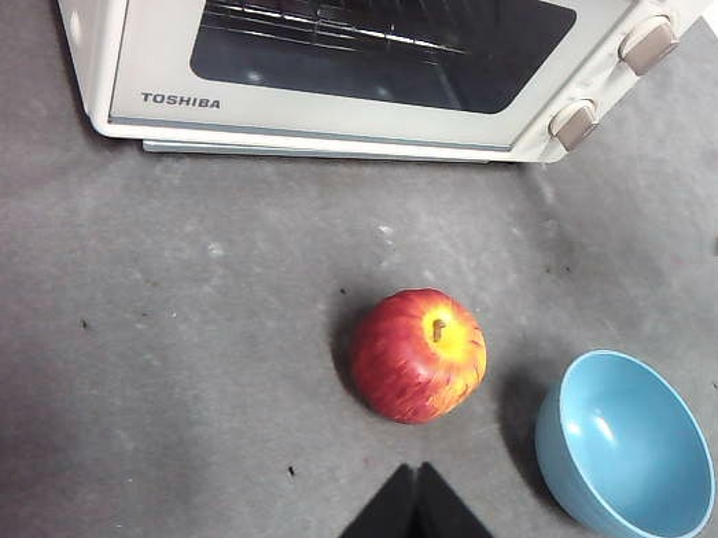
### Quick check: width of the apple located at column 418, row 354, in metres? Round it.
Around 0.08 metres.

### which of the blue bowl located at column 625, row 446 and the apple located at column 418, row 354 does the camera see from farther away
The blue bowl.

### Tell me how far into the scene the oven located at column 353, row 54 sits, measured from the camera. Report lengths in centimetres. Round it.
Around 35 centimetres.

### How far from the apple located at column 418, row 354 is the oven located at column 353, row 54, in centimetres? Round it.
Around 17 centimetres.

